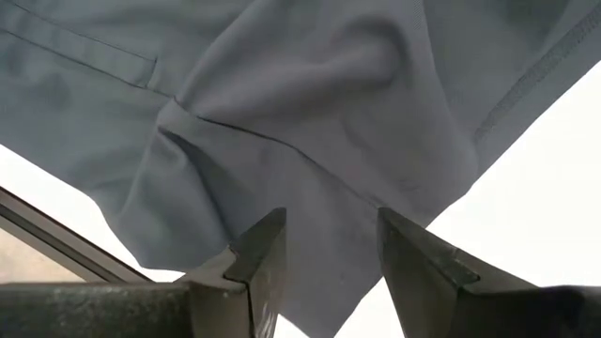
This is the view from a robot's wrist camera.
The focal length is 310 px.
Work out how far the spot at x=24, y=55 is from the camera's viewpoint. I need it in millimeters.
It's about 175 millimeters away.
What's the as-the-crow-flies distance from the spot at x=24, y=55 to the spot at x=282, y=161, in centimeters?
16.3 centimeters
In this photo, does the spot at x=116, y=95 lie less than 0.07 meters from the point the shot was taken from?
No
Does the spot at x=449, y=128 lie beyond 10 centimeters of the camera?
Yes
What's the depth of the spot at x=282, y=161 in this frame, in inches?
Its depth is about 6.4 inches.
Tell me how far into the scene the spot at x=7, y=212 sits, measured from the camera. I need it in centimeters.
That's 18.4 centimeters.
